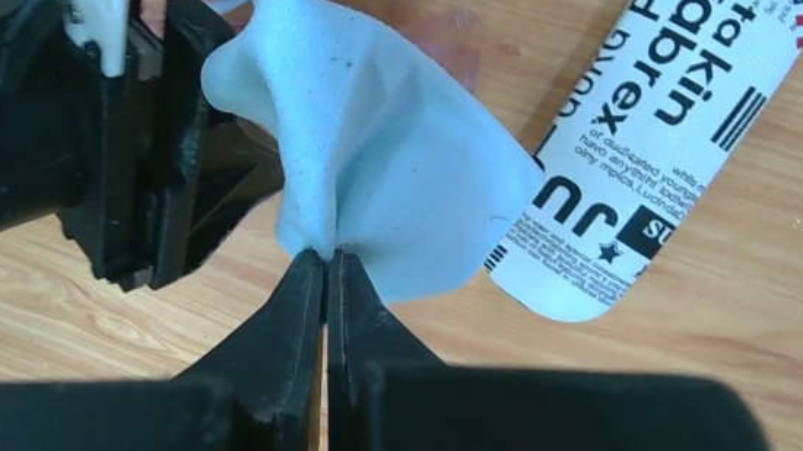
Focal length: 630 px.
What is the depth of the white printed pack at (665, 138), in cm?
22.7
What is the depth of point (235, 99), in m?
0.138
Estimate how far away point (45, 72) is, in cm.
16.5
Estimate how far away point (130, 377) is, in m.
0.333
